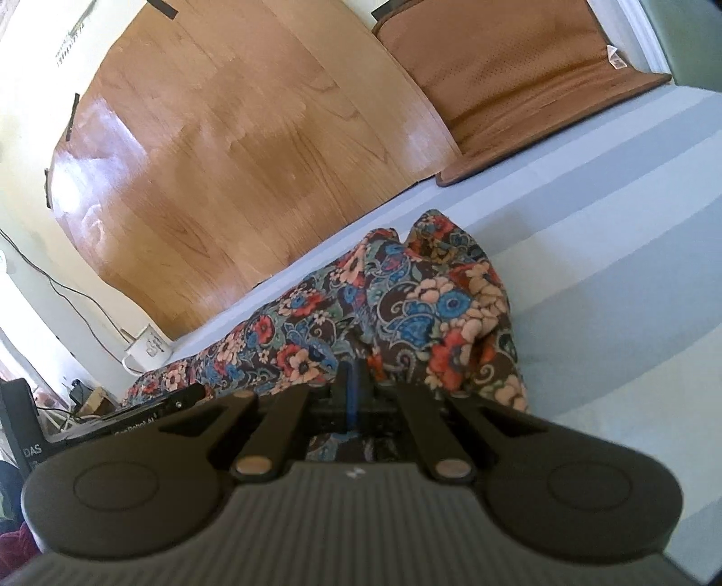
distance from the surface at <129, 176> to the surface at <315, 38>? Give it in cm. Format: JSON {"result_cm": 37.6}
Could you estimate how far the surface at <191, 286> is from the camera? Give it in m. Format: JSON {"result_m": 0.592}
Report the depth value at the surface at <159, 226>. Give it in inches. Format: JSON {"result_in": 20.1}
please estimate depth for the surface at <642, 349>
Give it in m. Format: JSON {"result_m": 0.093}
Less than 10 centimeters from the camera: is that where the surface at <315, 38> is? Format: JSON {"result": false}
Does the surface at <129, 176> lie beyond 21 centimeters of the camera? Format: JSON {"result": true}
